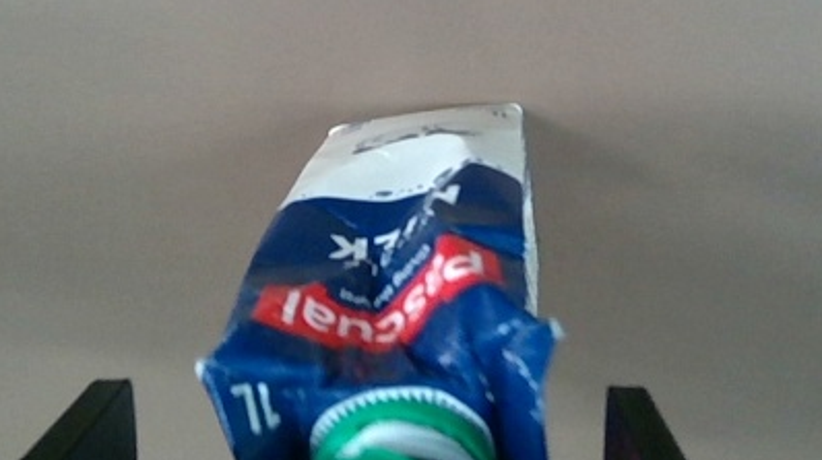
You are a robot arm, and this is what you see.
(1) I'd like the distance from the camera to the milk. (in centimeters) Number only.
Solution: 14.5
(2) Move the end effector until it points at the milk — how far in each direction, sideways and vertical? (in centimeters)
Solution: 0.4 to the right / 2.5 up
